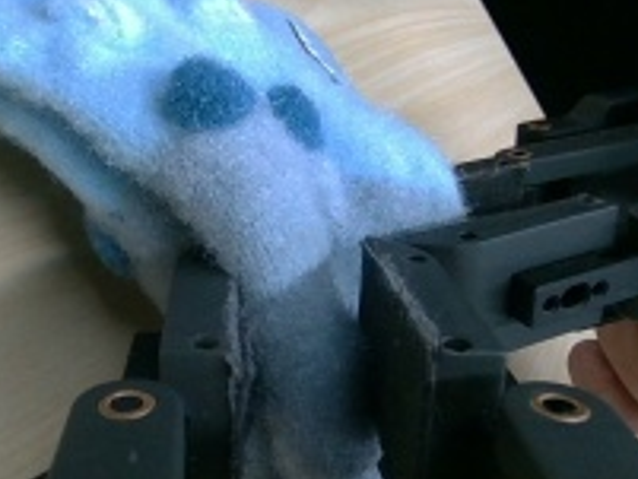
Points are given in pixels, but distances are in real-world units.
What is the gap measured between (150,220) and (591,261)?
77mm

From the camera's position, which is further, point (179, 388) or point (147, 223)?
point (147, 223)

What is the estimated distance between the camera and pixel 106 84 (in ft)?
0.289

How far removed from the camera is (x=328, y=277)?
0.317 ft

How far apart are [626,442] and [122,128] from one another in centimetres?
6.6

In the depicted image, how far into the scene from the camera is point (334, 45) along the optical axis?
0.239 m

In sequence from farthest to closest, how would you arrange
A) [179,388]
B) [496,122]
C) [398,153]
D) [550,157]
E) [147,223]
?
[496,122] → [550,157] → [398,153] → [147,223] → [179,388]

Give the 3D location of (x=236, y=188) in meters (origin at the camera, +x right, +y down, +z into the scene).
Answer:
(-0.011, -0.007, 0.090)

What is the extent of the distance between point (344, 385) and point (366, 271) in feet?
0.053

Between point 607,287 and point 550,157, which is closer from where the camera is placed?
point 607,287

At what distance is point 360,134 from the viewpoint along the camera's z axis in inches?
4.47

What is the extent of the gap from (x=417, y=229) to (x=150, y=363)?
4.7 cm

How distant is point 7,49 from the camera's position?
0.275 ft

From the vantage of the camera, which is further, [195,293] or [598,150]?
[598,150]

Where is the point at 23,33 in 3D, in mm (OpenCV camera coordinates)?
(-38, -27, 86)

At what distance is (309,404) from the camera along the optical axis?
0.088m

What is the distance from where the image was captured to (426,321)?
0.254 feet

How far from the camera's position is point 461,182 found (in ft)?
0.452

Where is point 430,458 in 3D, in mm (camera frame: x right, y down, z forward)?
(12, 23, 75)

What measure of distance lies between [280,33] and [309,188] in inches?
1.66

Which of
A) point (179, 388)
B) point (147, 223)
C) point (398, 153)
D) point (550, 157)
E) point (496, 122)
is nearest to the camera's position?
point (179, 388)

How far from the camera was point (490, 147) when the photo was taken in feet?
1.069
